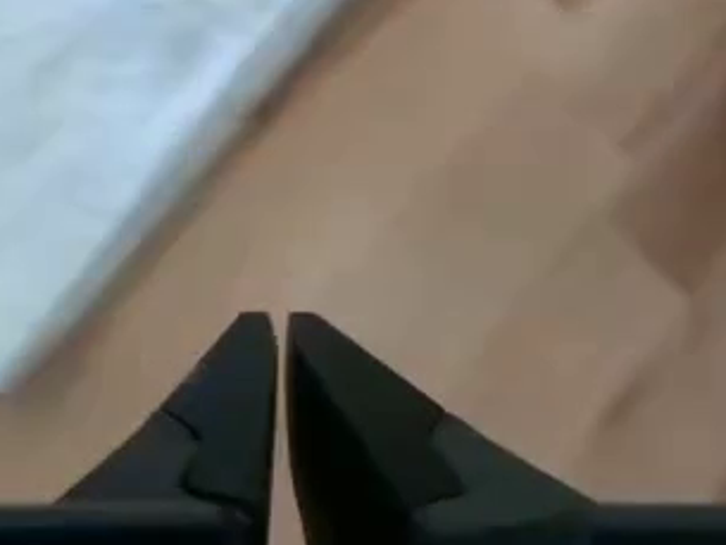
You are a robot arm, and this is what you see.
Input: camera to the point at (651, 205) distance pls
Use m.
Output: The camera is 0.278 meters from the point at (651, 205).
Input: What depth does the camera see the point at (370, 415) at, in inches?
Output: Depth: 3.0 inches.
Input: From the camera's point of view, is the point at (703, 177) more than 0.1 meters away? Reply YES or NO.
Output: YES.
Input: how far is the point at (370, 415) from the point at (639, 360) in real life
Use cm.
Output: About 21.0 centimeters apart.
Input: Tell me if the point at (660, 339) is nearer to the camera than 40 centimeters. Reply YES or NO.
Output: YES.
